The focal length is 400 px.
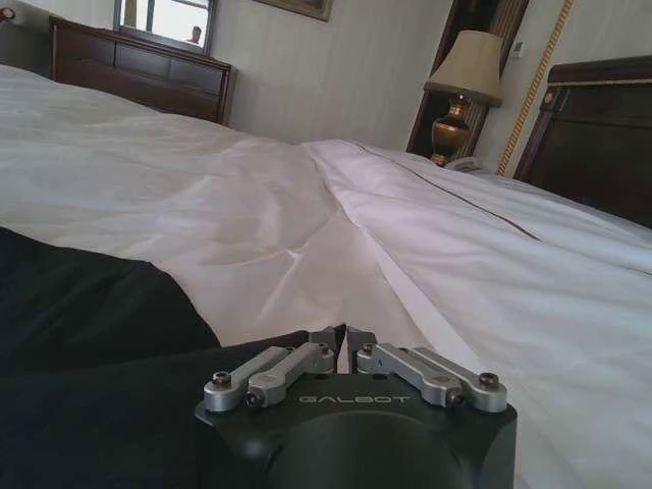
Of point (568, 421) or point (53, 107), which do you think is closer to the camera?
point (568, 421)

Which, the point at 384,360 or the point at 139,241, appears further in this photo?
the point at 139,241

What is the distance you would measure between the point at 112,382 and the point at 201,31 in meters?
3.28

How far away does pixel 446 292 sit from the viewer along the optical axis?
1.177ft

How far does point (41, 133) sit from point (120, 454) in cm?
65.4

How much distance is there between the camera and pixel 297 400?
0.12 metres

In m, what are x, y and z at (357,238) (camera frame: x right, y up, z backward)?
(0.053, 0.013, -0.606)

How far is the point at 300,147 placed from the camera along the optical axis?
1.40 meters

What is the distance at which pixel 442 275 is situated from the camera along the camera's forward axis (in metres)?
0.39

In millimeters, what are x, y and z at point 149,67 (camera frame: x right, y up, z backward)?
(-1128, 1174, -2585)

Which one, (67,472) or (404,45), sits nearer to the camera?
(67,472)

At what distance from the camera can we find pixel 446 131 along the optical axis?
2.13 metres

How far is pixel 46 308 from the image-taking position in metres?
0.26

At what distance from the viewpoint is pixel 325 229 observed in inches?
24.22

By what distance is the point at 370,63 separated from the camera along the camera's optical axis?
123.77 inches

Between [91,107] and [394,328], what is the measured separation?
3.249 ft

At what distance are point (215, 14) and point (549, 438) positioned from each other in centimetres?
337.2

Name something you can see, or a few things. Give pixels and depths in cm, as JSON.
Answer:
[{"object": "black shirt", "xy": [93, 337], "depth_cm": 23.7}]
